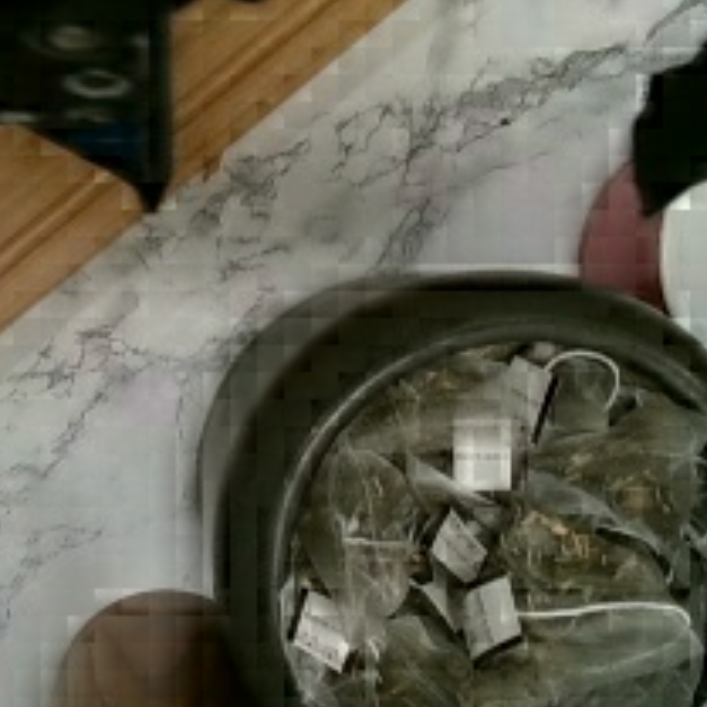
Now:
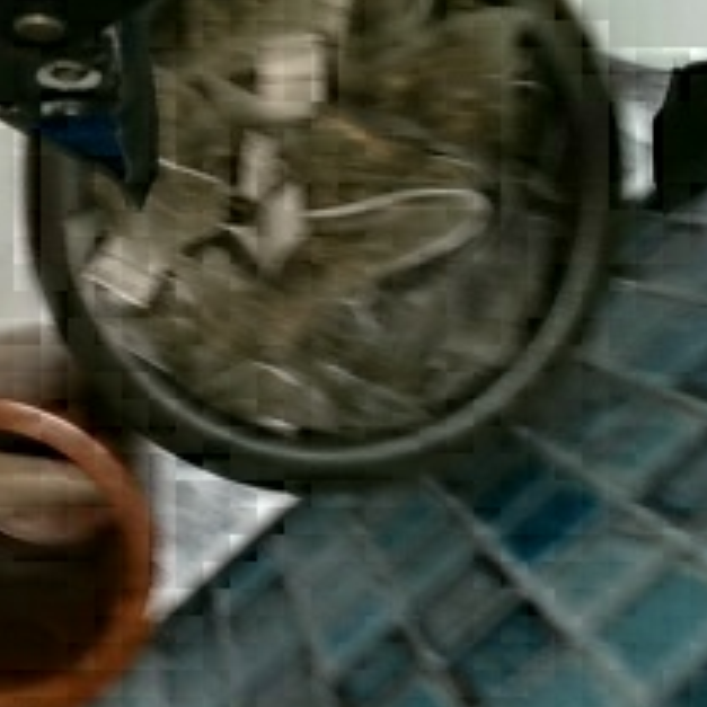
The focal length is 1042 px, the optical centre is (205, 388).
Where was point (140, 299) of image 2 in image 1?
[339, 664]
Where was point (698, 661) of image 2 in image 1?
out of view
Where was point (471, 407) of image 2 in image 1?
out of view
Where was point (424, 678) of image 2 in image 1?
out of view
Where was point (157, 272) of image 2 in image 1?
[354, 634]
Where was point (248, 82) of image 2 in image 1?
[444, 461]
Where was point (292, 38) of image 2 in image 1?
[486, 421]
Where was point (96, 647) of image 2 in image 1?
out of view
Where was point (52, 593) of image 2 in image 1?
out of view
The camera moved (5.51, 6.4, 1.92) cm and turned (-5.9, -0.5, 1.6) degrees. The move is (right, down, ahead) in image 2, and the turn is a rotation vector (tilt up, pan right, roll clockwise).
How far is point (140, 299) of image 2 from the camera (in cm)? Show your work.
Match in image 1: (339, 664)
Lens distortion: small
Without the rotation = (339, 664) rotated by (5.9, 0.5, -1.6) degrees = (351, 548)
Parallax in y = 548 − 299 = 249 px
Pixels from centre = 548 − 388 = 160 px
Depth = (focal length × move down − pixels from centre × move ahead) ÷ parallax = (1042 × 6.4 − 160 × 1.92) ÷ 249 = (6668.8 − 307.2) ÷ 249 = 6361.6 ÷ 249 = 25.5 cm
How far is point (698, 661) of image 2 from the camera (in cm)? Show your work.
Match in image 1: out of view, so can't triangulate
Estimated depth ≈ 21.5 cm
